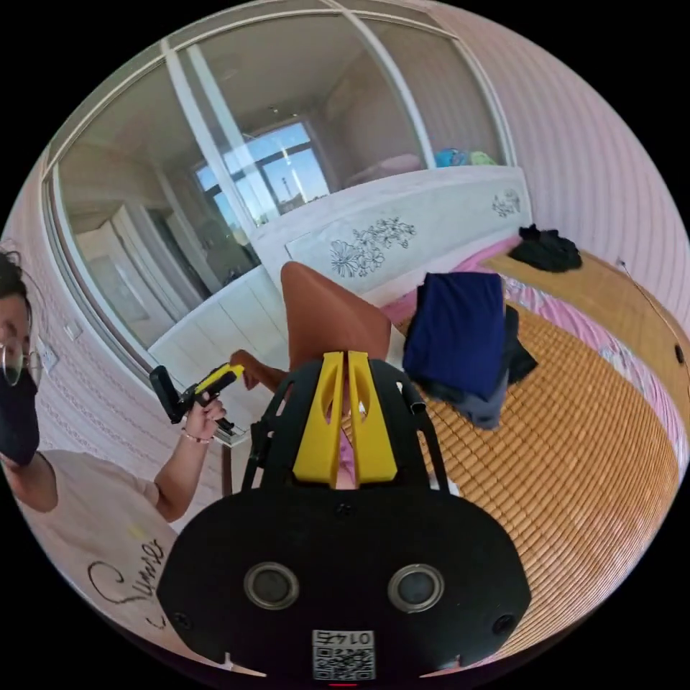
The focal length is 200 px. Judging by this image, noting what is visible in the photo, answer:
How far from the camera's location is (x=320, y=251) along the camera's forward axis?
705 mm

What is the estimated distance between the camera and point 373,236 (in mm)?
739

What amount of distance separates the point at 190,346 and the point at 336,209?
0.903 metres

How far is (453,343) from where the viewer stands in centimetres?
41.2

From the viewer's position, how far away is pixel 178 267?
0.626m

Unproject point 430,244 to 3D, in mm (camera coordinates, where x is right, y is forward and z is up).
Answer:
(409, 835, 515)

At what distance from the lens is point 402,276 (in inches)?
35.05

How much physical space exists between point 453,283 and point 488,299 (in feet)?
0.318

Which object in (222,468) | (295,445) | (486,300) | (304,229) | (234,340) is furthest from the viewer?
(222,468)

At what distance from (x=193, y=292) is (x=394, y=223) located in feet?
2.999

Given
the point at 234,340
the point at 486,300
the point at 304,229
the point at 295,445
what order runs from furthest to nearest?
1. the point at 234,340
2. the point at 304,229
3. the point at 486,300
4. the point at 295,445

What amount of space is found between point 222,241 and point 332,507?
0.906m

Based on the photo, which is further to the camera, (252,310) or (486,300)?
(252,310)

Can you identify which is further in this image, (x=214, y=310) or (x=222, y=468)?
(x=222, y=468)

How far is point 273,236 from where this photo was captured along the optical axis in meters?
0.622

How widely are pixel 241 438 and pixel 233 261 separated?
134.2 cm

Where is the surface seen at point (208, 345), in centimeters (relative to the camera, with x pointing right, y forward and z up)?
(-66.0, 85.3, 3.2)

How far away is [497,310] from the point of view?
1.342 feet

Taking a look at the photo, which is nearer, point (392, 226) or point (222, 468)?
point (392, 226)

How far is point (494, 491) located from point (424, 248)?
3.158ft

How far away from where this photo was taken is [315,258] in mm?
710

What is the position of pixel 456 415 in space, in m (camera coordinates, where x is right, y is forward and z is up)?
(0.318, 0.504, -0.180)

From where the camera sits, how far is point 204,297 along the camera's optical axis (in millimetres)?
746
